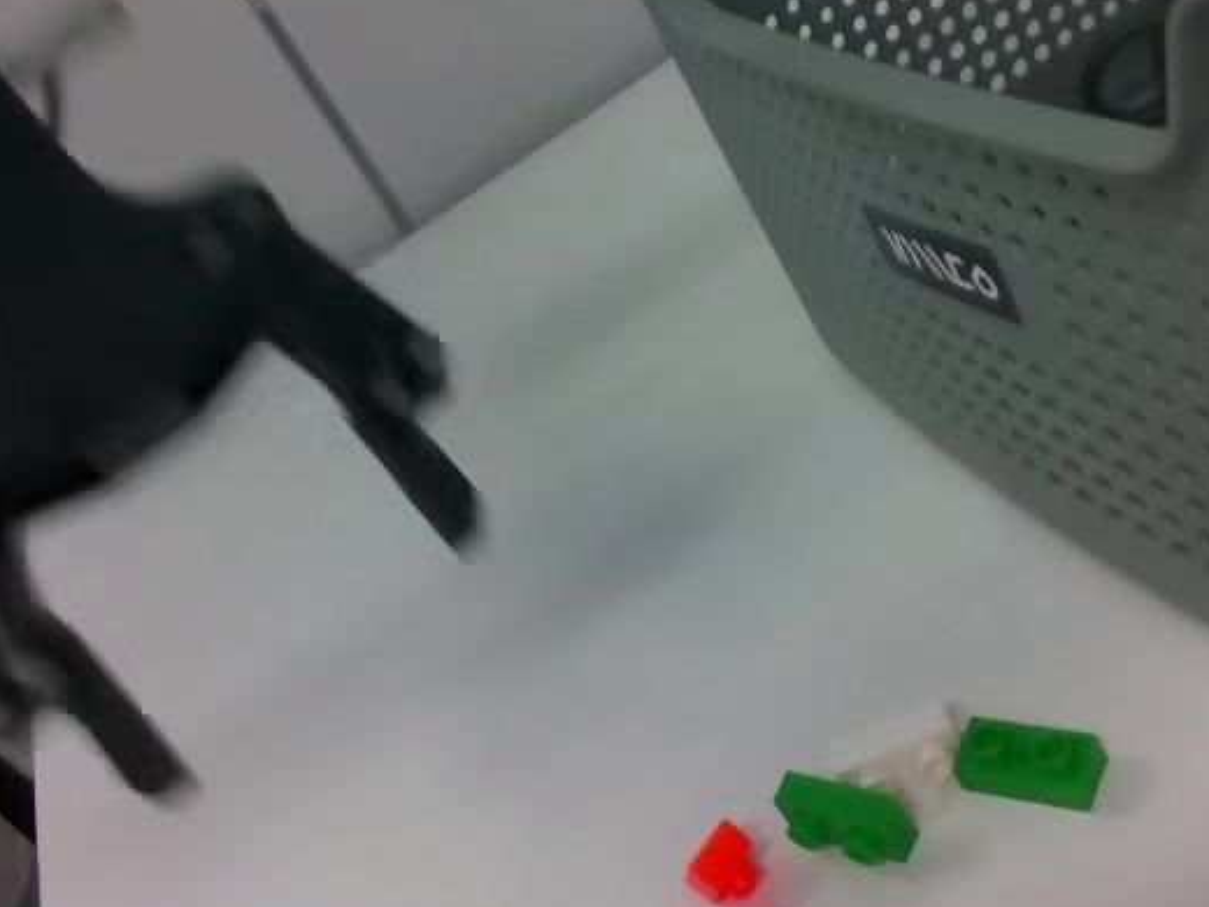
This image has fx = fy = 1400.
<question>Consider the small green block at (x=1010, y=761). Is the red block at (x=724, y=873) to its right or its left in the image?</question>
<answer>left</answer>
<question>Is the small green block at (x=1010, y=761) wider than 0.03 m across?</question>
<answer>No.</answer>
